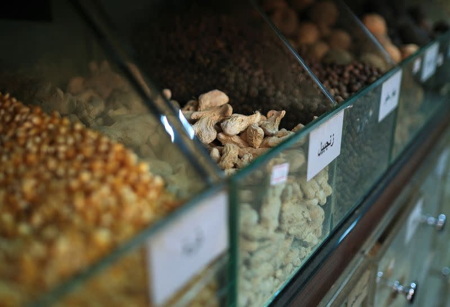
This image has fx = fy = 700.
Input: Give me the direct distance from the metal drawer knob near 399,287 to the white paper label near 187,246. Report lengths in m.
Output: About 0.395 m, straight-line.
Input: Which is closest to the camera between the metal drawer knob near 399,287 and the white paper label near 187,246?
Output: Going with the white paper label.
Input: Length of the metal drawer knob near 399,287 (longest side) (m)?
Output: around 0.046 m
